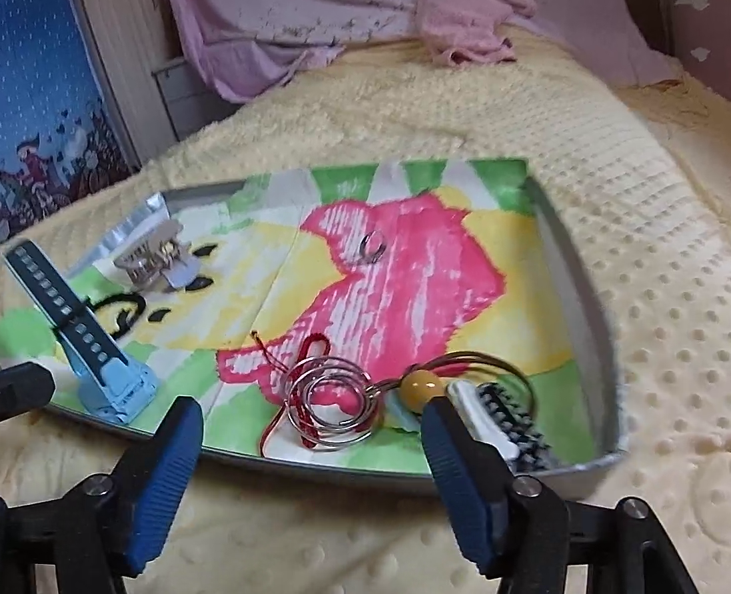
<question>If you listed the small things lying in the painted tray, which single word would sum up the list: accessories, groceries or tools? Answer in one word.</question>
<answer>Accessories</answer>
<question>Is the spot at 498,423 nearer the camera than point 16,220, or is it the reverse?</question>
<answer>the spot at 498,423</answer>
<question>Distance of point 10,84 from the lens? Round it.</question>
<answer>61 cm</answer>
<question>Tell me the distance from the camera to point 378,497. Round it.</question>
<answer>15 cm</answer>
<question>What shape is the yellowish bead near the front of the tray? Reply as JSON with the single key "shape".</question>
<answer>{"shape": "round"}</answer>
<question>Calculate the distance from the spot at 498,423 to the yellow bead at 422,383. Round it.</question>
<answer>4 cm</answer>
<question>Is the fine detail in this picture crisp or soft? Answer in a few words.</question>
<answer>Soft and slightly blurry</answer>
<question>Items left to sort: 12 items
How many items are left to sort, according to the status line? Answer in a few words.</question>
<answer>12 items</answer>
